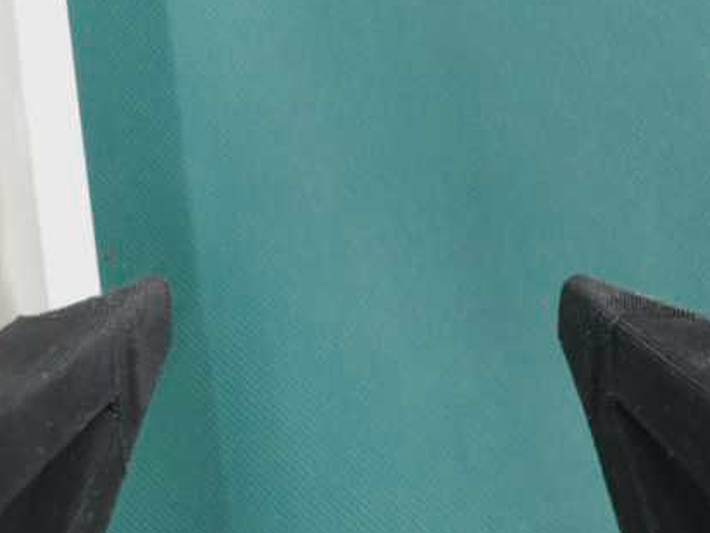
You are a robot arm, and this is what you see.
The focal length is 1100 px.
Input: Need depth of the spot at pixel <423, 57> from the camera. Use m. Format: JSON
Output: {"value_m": 0.252}
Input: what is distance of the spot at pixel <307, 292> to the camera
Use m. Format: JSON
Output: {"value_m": 0.248}
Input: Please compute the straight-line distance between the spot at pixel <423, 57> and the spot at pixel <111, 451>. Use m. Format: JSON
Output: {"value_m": 0.139}
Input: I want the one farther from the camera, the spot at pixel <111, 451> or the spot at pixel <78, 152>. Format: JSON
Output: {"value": "spot at pixel <78, 152>"}
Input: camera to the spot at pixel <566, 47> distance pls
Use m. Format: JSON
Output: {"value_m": 0.251}
